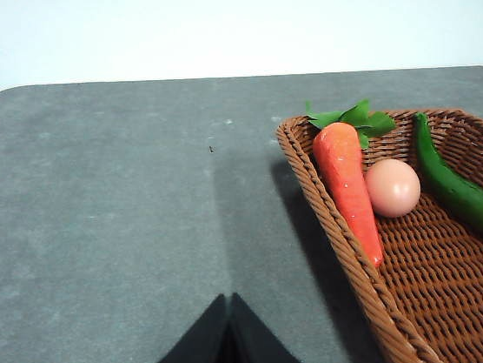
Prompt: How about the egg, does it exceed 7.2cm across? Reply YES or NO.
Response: NO

